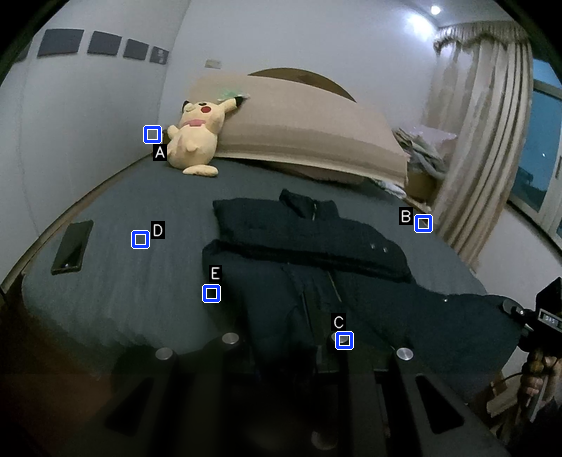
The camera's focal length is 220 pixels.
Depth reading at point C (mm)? ~78 millimetres
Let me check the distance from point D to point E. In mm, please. ~188 millimetres
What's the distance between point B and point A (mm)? ~2102 millimetres
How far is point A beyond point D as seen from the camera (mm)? ~1101 millimetres
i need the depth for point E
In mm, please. ~315 millimetres
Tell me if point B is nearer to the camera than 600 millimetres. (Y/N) N
